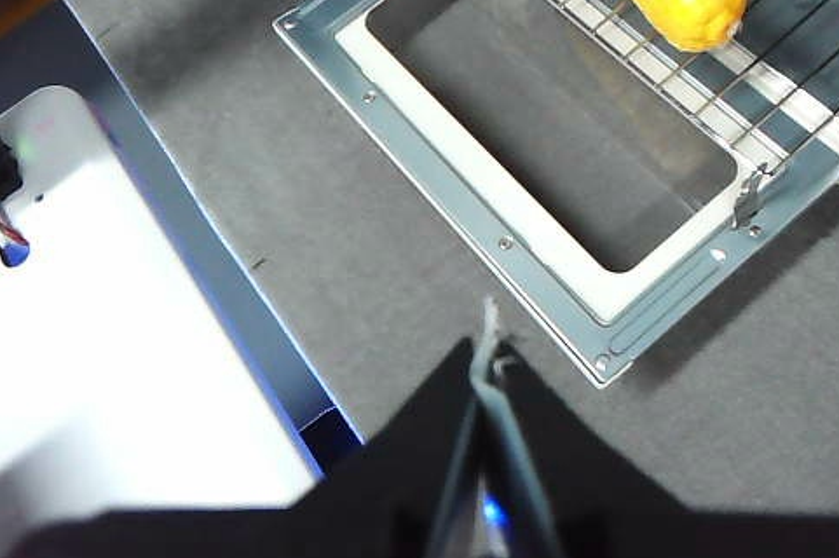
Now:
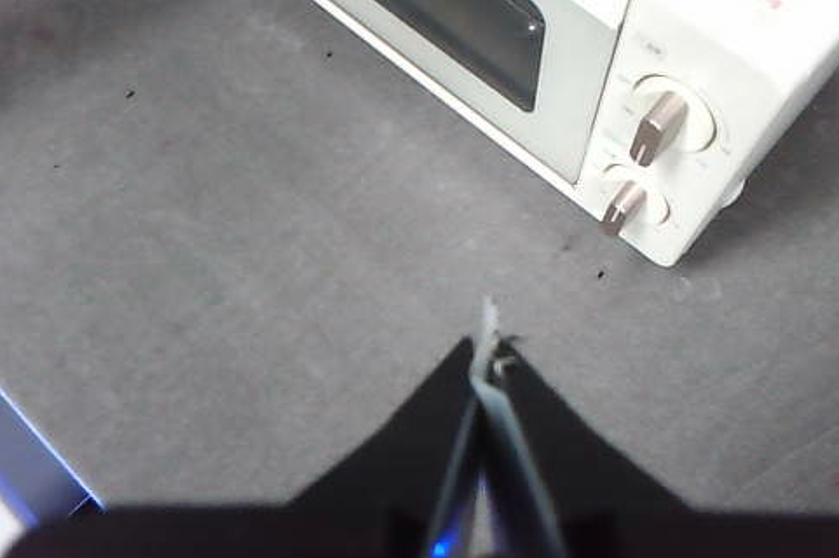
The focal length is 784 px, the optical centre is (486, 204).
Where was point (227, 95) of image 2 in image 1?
[482, 53]
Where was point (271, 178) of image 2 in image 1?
[518, 137]
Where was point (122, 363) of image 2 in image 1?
[376, 299]
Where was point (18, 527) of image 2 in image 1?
[280, 434]
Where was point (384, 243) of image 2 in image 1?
[626, 211]
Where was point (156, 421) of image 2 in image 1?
[401, 356]
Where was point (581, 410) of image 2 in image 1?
[829, 411]
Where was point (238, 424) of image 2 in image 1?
hidden
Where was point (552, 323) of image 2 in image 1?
[802, 314]
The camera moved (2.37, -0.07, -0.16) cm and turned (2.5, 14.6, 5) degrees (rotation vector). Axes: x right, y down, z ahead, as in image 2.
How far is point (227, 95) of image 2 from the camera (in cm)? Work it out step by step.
Match in image 1: (482, 53)
Lens distortion: small
With the camera's turn undone = (482, 53) rotated by (-2.5, -14.6, -5) degrees = (266, 93)
Parallax in x = 266 - 227 = 39 px
Pixels from centre = 266 - 486 = -220 px
Depth = (focal length * move right - pixels from centre * move ahead) / parallax = (784 * 2.37 - (-220) * (-0.16)) / 39 = (1858.08 - 35.2) / 39 = 1822.88 / 39 = 46.7 cm
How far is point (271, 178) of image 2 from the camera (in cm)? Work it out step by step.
Match in image 1: (518, 137)
Lens distortion: small
With the camera's turn undone = (518, 137) rotated by (-2.5, -14.6, -5) degrees = (311, 177)
Parallax in x = 311 - 271 = 40 px
Pixels from centre = 311 - 486 = -175 px
Depth = (focal length * move right - pixels from centre * move ahead) / parallax = (784 * 2.37 - (-175) * (-0.16)) / 40 = (1858.08 - 28) / 40 = 1830.08 / 40 = 45.8 cm
